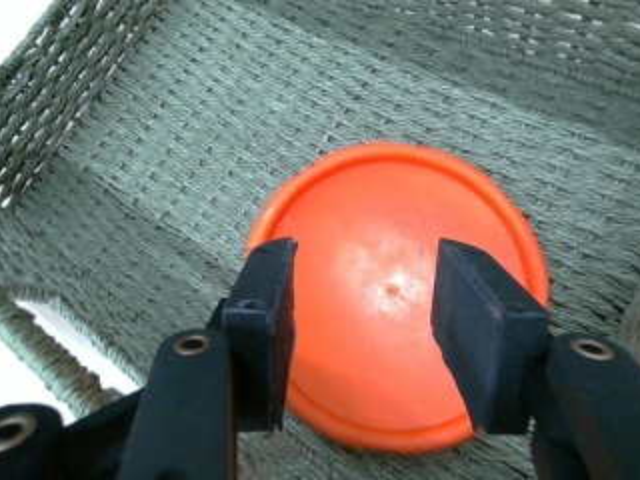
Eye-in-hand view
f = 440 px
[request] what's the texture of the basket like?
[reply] it's a tight woven pattern of thin greenish-grey strands.
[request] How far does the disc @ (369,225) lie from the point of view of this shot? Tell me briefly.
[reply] Somewhere near 0.234 m.
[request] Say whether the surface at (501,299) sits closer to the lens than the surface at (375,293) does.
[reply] Yes.
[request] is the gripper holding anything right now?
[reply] doesn't look like it, the jaws are open
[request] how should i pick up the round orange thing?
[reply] grab it by its raised rim, since the middle is broad and smooth.
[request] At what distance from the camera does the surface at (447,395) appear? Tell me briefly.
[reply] Depth: 0.204 m.
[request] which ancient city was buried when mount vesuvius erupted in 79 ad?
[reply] pompeii
